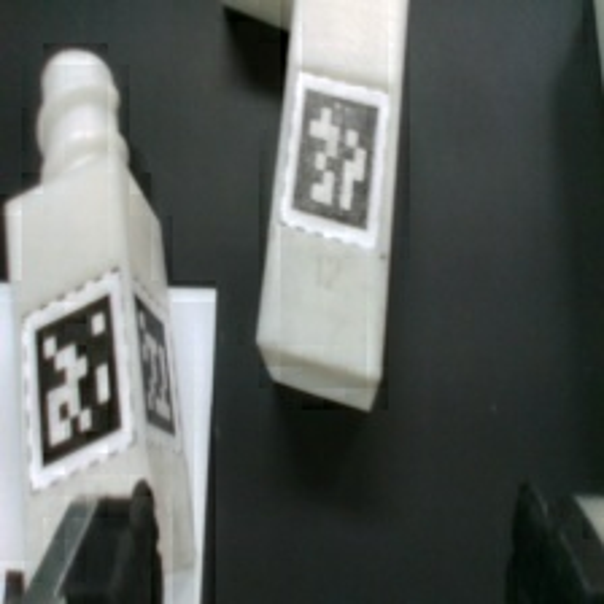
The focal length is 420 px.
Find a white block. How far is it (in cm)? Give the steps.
Pixel: (322, 324)
Edge pixels: (273, 196), (391, 205)
Apparent span = √((391 - 273)² + (205 - 196)²) = 118 px
True span ≈ 3.0 cm
Distance from the camera = focal length × true span / apparent span = 420 × 3.0 / 118 = 10.7 cm
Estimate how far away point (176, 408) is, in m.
0.127
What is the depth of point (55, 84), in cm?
12.2
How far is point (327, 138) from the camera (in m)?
0.110
